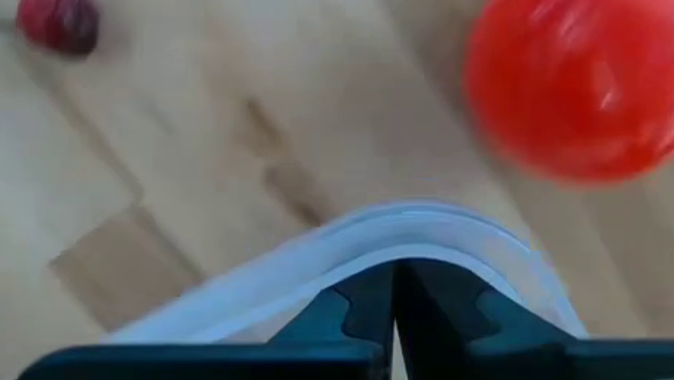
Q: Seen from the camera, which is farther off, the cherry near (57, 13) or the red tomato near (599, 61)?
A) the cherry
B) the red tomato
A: A
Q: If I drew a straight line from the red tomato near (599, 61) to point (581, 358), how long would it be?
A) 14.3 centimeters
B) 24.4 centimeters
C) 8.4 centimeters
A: C
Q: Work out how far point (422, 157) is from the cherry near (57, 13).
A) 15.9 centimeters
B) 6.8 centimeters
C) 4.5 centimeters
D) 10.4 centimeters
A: D
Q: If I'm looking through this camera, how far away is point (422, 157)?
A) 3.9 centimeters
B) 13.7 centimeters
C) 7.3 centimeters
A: B
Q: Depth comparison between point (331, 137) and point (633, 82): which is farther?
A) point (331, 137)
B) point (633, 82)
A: A
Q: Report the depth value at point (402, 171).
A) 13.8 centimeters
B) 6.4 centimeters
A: A
